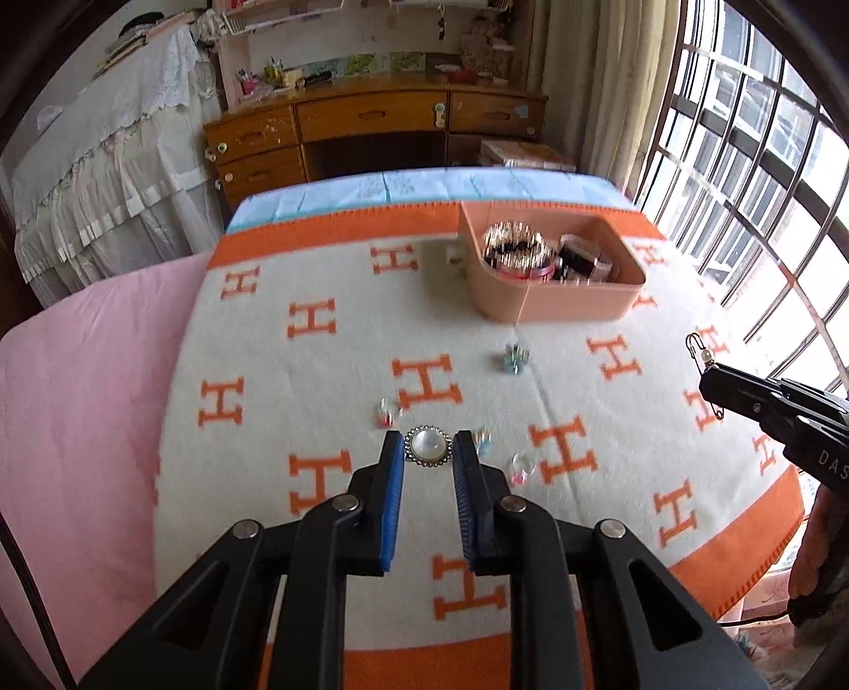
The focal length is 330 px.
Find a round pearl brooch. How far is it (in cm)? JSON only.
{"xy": [427, 447], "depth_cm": 12.8}
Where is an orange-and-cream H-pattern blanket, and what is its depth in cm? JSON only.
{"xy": [297, 276], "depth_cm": 31.5}
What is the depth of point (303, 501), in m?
0.195
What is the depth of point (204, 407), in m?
0.231
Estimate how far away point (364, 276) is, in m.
0.313
